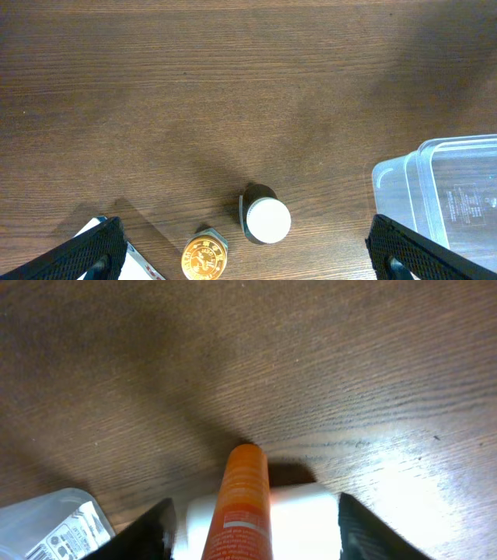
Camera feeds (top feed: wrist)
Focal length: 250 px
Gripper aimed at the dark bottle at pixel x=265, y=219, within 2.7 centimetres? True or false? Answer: False
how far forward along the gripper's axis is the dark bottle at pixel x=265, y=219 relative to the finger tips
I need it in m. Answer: 0.062
